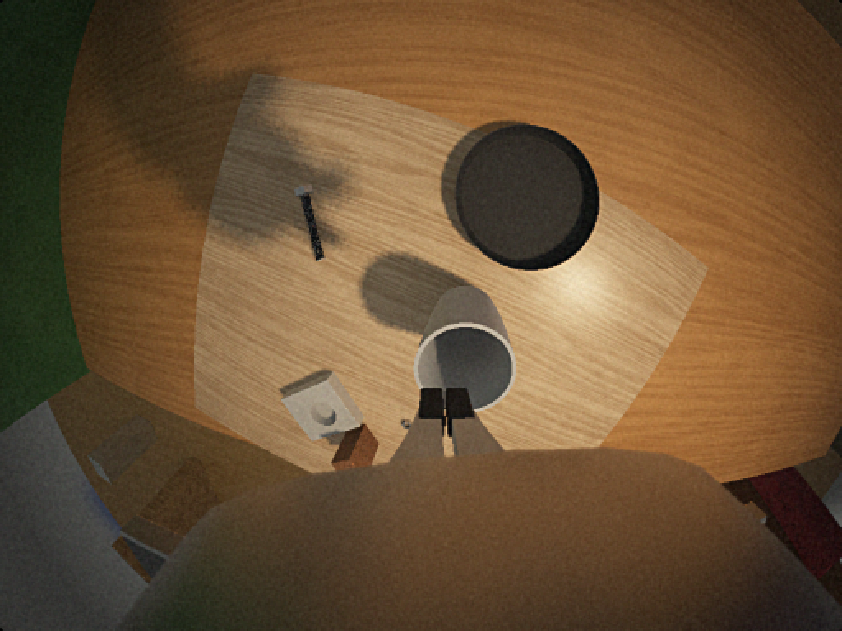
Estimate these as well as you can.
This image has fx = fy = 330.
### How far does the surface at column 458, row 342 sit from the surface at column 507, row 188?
13.7 centimetres

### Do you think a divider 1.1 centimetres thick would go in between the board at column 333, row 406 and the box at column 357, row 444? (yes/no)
no

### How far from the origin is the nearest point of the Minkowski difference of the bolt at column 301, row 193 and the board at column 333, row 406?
11.2 centimetres

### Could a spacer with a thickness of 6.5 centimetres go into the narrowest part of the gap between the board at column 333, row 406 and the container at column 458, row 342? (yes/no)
yes

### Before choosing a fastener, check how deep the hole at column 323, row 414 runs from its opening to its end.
1.2 centimetres

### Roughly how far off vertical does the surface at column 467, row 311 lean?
1°

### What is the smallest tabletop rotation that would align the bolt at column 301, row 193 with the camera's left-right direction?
78°

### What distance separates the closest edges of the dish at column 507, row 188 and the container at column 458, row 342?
2.7 centimetres

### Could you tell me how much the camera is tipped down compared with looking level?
70°

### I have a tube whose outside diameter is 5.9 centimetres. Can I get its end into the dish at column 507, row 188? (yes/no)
yes

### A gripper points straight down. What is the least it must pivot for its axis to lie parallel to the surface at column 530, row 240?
90°

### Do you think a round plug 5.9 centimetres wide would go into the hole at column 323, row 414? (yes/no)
no

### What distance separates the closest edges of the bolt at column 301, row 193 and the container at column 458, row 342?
10.4 centimetres

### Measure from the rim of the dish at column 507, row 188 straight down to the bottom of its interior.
1.9 centimetres

